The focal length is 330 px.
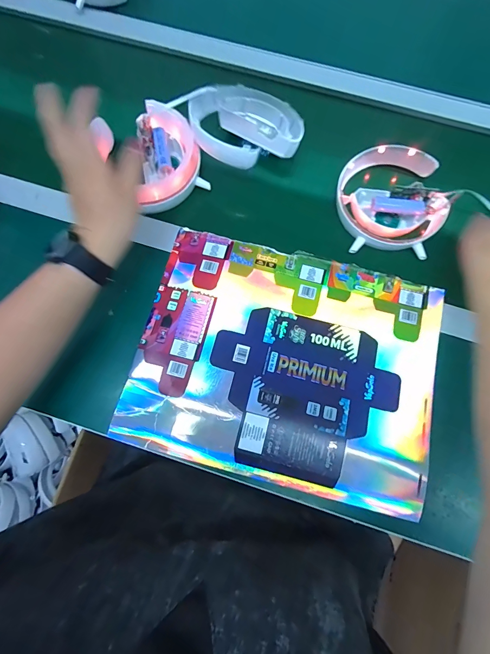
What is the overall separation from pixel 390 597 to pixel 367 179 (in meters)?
0.847

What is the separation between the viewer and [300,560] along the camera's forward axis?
271mm

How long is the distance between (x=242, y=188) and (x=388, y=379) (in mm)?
390

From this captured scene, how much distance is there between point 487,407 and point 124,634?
0.334 meters

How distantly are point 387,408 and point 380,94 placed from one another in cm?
79.3

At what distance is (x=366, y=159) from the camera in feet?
1.558

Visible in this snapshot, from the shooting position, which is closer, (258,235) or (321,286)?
(321,286)

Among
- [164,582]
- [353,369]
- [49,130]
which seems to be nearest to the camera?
[164,582]

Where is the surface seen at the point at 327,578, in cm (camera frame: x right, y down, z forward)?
(6.5, 19.7, 25.9)

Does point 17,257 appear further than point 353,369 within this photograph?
Yes

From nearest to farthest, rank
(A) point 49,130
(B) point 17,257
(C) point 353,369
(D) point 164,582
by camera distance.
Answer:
1. (D) point 164,582
2. (A) point 49,130
3. (C) point 353,369
4. (B) point 17,257

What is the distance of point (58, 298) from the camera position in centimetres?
33.6

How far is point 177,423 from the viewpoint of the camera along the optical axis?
39.4 cm

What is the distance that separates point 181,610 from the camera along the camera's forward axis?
206 millimetres

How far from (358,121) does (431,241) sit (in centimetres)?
56.0

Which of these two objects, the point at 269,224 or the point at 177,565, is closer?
the point at 177,565

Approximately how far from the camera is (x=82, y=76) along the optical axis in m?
0.827

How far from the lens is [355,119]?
2.758 feet

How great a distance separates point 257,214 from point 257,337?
29.8cm

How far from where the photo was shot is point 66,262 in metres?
0.325

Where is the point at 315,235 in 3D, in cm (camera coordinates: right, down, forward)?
(14.0, -18.3, 65.7)

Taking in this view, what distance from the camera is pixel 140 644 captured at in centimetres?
18.9

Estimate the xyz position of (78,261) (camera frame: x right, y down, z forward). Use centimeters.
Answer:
(-16.6, -6.6, 33.0)
